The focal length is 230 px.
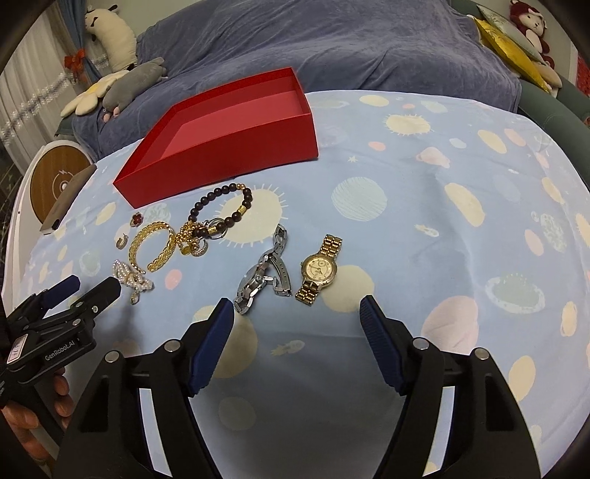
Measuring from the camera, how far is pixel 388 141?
224 millimetres

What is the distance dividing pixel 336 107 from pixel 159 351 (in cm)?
34.3

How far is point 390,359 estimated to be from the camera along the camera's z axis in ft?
0.235

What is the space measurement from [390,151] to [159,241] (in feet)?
0.836

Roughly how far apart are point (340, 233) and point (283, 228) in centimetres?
4.3

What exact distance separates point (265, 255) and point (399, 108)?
29.0 cm

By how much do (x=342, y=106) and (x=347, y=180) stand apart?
0.563ft

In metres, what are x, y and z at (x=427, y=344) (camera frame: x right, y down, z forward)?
(0.051, 0.040, 0.069)

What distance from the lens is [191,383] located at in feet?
0.190

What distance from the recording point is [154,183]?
21.4cm

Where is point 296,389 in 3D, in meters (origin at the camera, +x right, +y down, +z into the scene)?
(0.001, 0.086, 0.110)

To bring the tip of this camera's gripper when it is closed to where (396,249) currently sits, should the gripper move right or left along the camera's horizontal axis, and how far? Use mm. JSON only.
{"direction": "right", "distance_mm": 71}

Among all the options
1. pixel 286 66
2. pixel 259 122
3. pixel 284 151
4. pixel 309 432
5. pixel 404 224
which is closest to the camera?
pixel 309 432

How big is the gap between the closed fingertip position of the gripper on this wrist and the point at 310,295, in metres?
0.014

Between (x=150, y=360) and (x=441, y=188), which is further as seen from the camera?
(x=441, y=188)

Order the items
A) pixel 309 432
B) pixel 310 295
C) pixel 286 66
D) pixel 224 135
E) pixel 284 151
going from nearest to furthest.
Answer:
pixel 309 432 < pixel 310 295 < pixel 224 135 < pixel 284 151 < pixel 286 66

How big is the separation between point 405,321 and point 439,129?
10.00 inches

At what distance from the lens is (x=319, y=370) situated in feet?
0.377

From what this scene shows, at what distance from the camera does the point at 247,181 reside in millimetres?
219

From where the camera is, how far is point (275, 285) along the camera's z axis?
144 millimetres

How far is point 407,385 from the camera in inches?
2.29

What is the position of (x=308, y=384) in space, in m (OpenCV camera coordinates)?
(0.008, 0.083, 0.111)

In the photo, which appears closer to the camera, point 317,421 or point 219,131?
point 317,421

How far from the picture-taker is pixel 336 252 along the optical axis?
149mm

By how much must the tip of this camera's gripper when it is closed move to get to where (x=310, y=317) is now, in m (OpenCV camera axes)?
(0.008, 0.012, 0.006)

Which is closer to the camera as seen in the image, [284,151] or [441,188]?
[441,188]

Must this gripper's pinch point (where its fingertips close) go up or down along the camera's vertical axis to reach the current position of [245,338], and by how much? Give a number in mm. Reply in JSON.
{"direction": "down", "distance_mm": 27}
